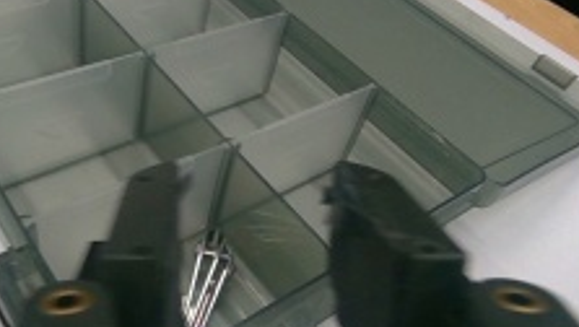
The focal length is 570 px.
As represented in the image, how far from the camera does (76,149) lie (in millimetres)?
192

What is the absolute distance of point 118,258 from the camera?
0.07m

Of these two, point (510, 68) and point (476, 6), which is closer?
point (510, 68)

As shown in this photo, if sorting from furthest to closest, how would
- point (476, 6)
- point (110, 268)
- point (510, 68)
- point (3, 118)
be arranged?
point (476, 6)
point (510, 68)
point (3, 118)
point (110, 268)

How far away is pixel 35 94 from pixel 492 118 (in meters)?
0.20

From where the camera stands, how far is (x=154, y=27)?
0.24 metres

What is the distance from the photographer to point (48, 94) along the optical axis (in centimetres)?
16.8

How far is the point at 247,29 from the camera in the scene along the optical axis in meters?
0.21

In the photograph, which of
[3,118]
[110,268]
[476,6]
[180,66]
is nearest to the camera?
[110,268]

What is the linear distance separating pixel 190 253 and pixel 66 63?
10.3 cm

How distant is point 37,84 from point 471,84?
8.24 inches

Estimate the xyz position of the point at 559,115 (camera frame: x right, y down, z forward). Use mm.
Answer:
(127, -23, 291)

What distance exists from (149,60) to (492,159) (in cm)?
15.3

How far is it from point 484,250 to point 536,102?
10.7 centimetres

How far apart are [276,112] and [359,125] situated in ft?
0.15

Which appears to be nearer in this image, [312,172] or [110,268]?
[110,268]

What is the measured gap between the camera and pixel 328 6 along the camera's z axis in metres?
0.31

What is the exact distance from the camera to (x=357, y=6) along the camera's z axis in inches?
12.54

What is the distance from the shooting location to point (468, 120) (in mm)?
271

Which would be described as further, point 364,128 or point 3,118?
point 364,128

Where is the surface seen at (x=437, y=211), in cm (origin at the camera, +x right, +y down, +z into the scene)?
(4.1, 1.4, 16.8)

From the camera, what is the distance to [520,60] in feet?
1.03

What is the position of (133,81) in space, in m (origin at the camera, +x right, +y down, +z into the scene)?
(-0.054, -0.028, 0.189)
